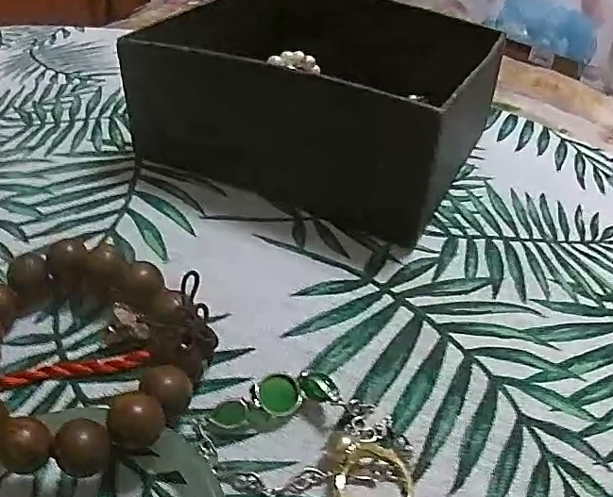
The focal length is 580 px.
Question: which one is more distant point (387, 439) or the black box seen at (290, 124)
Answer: black box seen at (290, 124)

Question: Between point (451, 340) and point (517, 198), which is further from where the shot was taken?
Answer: point (517, 198)

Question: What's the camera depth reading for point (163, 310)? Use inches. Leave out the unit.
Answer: 6.3

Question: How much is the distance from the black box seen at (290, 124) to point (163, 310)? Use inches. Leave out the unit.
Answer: 3.2

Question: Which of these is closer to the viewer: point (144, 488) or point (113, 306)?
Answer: point (144, 488)

